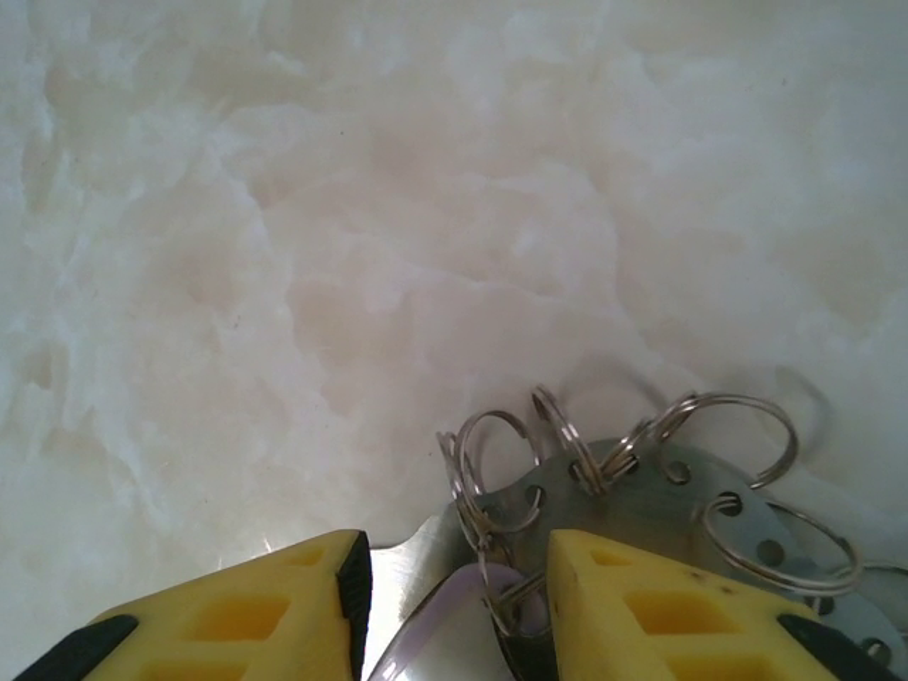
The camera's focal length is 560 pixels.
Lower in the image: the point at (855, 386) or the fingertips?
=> the fingertips
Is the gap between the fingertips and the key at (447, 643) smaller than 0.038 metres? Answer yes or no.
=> yes
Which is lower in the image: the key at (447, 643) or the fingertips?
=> the key at (447, 643)
